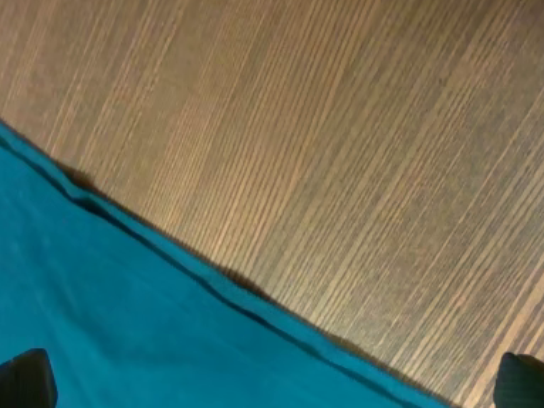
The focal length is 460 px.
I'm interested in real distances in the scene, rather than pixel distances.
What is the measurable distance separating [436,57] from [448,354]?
0.458ft

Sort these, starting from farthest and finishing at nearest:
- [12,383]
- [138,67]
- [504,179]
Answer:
[138,67]
[504,179]
[12,383]

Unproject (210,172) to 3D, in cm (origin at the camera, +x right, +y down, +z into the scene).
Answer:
(-3.3, -1.7, 25.6)

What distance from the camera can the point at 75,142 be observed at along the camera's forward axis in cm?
28.8

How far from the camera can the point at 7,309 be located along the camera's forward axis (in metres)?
0.309

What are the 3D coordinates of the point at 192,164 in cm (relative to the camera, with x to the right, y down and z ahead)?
(-4.4, -2.2, 25.9)

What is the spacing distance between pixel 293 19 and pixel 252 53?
2.8 centimetres

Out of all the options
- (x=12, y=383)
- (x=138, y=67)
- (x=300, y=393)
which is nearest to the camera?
(x=12, y=383)

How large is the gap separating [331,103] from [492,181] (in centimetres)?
8.5

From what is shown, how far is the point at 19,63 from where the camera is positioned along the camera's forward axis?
0.303 meters

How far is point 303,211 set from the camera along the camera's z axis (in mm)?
237

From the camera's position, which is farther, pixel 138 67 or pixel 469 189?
pixel 138 67

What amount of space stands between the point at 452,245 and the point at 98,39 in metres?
0.233

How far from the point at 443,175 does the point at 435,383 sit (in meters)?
0.099

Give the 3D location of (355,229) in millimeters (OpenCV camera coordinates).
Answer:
(42, 13, 228)

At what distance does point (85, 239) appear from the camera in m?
0.286

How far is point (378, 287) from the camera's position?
0.225 meters

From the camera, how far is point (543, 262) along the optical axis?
19.9cm

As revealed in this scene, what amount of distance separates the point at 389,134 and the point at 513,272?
0.084m

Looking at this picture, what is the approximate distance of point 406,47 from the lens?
217mm

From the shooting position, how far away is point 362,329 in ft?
0.748

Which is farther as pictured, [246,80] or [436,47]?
[246,80]

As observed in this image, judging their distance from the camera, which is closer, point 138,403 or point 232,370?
point 232,370
